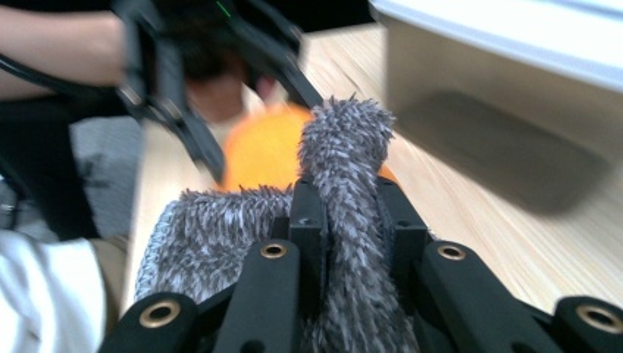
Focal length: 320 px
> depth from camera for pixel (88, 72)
29.8 centimeters
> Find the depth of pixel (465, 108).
27.9 centimeters
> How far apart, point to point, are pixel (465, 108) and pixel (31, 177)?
51.4 centimeters
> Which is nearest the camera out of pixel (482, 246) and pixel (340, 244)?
Pixel (340, 244)
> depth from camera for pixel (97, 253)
33.5 centimeters
